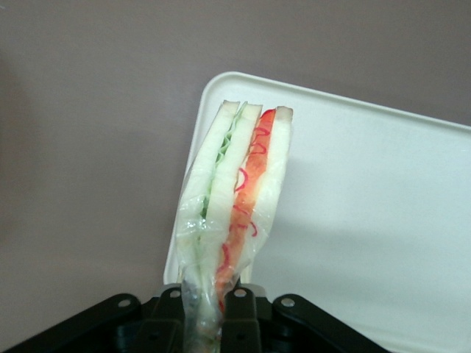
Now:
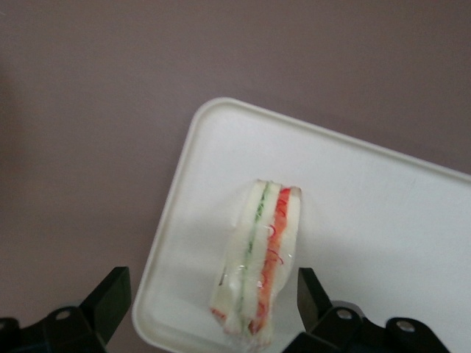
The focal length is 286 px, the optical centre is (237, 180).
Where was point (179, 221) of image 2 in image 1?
hidden
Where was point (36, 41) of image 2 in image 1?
[41, 32]
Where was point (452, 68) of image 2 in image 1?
[436, 25]
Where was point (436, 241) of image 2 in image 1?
[432, 185]
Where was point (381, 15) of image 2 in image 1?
out of view
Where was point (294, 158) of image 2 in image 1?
[299, 122]
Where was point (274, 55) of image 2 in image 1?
[272, 27]
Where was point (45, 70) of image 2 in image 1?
[53, 60]
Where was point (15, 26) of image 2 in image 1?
[17, 18]
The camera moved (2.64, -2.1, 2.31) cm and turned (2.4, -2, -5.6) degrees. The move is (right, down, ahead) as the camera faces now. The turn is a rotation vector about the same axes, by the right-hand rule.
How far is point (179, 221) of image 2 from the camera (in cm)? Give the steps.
In image 1: hidden, so can't triangulate
Depth ≈ 30.1 cm
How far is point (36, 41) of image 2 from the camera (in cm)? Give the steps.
In image 1: (41, 32)
Lens distortion: small
With the camera's turn undone = (41, 32) rotated by (-2.4, 2, 5.6) degrees = (73, 33)
Parallax in x = 73 - 36 = 37 px
Pixels from centre = 73 - 237 = -164 px
Depth = (focal length * move right - pixels from centre * move ahead) / parallax = (286 * 2.64 - (-164) * 2.31) / 37 = (755.04 - (-378.84)) / 37 = 1133.88 / 37 = 30.6 cm
